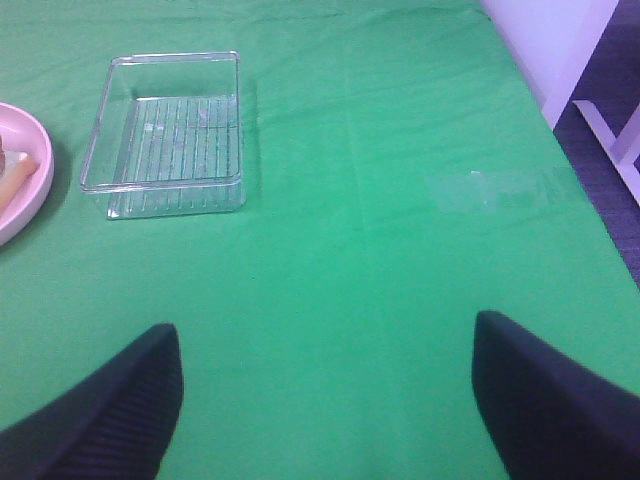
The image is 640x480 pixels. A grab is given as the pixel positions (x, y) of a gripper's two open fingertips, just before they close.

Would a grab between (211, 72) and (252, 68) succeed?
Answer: No

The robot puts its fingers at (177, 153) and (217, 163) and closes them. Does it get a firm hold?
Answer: No

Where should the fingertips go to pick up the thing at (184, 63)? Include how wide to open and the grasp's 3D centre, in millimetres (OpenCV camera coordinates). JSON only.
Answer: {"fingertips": [[83, 135], [133, 136]], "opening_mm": 48, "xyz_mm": [-208, -85, 494]}

